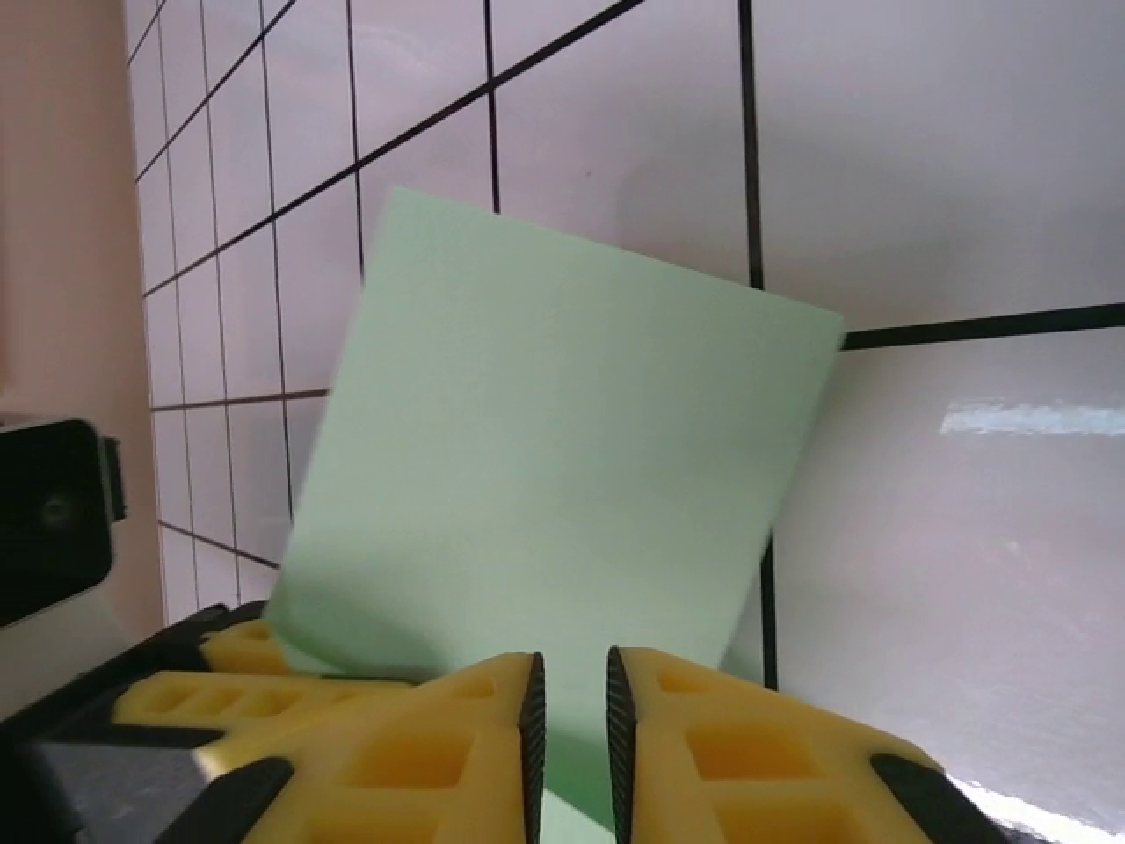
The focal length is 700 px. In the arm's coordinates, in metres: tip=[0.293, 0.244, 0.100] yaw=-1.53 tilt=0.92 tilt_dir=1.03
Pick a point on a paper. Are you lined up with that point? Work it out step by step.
Paper: at (568, 421)
Going straight down, the gripper lands at: (873, 576)
Gap right in the image: about -0.032 m
Gap up in the image: about 0.035 m
Image right, in the arm's axes = (cos(yaw), sin(yaw)) = (cos(-1.53), sin(-1.53)) = (0.041, -0.999)
Image up, in the arm's axes = (-sin(yaw), cos(yaw)) = (0.999, 0.041)
Move = gap right * image right + gap up * image up = -0.032 * (0.041, -0.999) + 0.035 * (0.999, 0.041) = (0.034, 0.033) m
Target = tip + move = (0.293, 0.244) + (0.034, 0.033) = (0.327, 0.277) m
Length of the move = sqrt(0.034^2 + 0.033^2) = 0.047 m
Lined up (within 0.02 m)? 0.047 >= 0.02, so no
